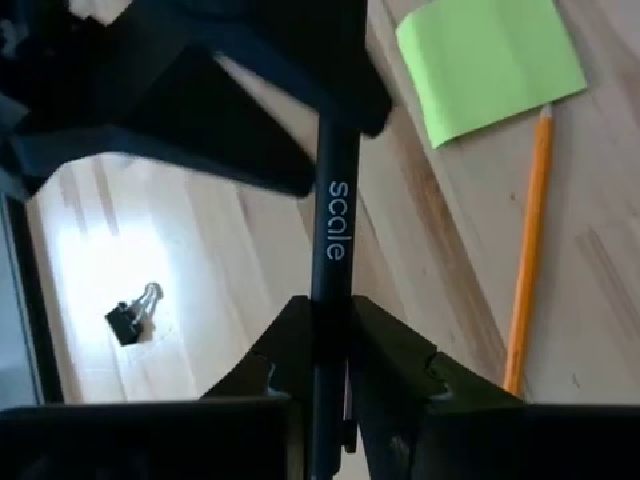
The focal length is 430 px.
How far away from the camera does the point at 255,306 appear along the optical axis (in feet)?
0.972

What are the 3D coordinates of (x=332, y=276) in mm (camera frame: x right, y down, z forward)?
(3, 8, 95)

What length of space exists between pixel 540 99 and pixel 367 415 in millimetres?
190

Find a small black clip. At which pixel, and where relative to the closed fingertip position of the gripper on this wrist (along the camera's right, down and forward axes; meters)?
[130,318], offset (-0.168, 0.047, 0.251)

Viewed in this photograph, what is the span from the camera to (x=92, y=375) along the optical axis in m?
0.387

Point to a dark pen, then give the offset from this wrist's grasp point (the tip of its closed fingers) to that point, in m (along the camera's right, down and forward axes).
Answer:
(331, 200), offset (-0.003, -0.028, -0.016)

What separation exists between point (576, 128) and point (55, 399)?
0.474 m

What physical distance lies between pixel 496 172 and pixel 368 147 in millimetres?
73

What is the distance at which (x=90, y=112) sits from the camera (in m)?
0.114

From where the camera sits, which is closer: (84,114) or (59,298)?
(84,114)

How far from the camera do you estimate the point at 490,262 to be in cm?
22.4

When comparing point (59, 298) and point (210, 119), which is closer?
point (210, 119)

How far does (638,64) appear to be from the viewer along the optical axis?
0.639 feet

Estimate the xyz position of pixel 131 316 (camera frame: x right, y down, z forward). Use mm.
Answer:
(-161, 65, 361)

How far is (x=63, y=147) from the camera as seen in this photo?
0.119 meters

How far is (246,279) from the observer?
11.83 inches

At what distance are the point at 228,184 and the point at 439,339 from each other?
17.6 centimetres

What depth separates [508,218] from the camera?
0.219 metres

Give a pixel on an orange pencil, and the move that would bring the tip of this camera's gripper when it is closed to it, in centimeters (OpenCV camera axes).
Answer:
(527, 254), offset (9.5, -1.3, 10.4)

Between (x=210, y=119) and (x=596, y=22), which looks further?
(x=596, y=22)
